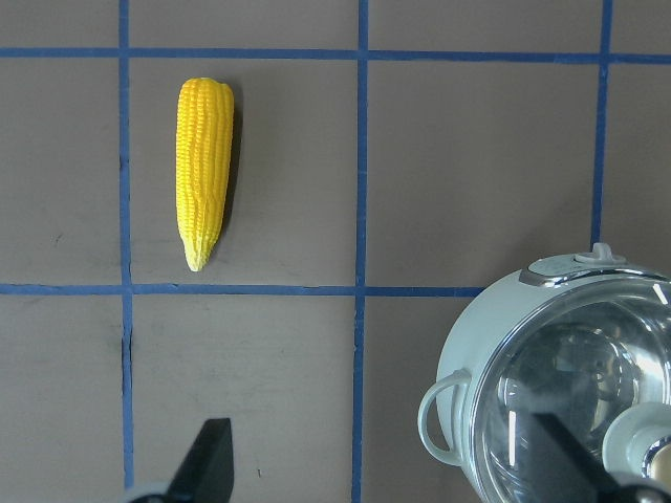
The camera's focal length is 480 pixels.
- Not the length, the width: how wide is the corn?
Options: 4.7 cm | 9.5 cm | 19.3 cm
- 4.7 cm
- What's the distance to the lid at (x=588, y=356) from the camera position?
Options: 76.0 cm | 15.9 cm | 26.8 cm | 45.2 cm
- 45.2 cm
- Whats the length of the corn
Options: 18.3 cm | 11.6 cm
- 18.3 cm
- Compute the depth of the corn in camera coordinates.
Options: 44.7 cm | 15.3 cm | 26.2 cm | 9.0 cm
- 44.7 cm
